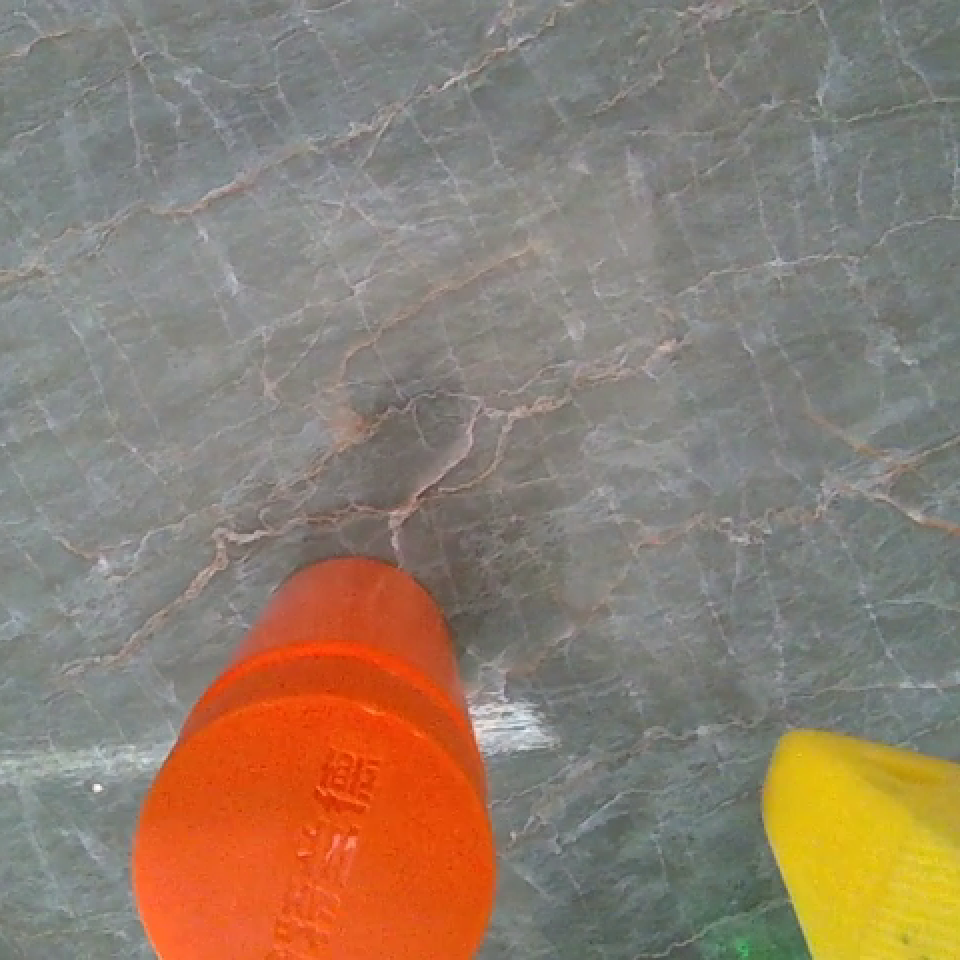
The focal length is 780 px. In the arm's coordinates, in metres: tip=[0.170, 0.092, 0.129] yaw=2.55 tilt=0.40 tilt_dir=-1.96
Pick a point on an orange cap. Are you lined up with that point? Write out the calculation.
Orange cap: at (313, 829)
Going straight down, the gripper lands at: (382, 728)
Offset right in the picture ≈ -0.009 m
Offset up in the picture ≈ -0.012 m
Picture right, in the arm's axes = (cos(yaw), sin(yaw)) = (cos(2.55), sin(2.55)) = (-0.830, 0.558)
Picture up, in the arm's axes = (-sin(yaw), cos(yaw)) = (-0.558, -0.830)
Move = offset right * picture right + offset up * picture up = -0.009 * (-0.830, 0.558) + (-0.012) * (-0.558, -0.830) = (0.014, 0.005) m
Target = tip + move = (0.170, 0.092) + (0.014, 0.005) = (0.184, 0.097) m
Length of the move = sqrt(0.014^2 + 0.005^2) = 0.015 m
Lined up (within 0.02 m)? 0.015 < 0.02, so yes
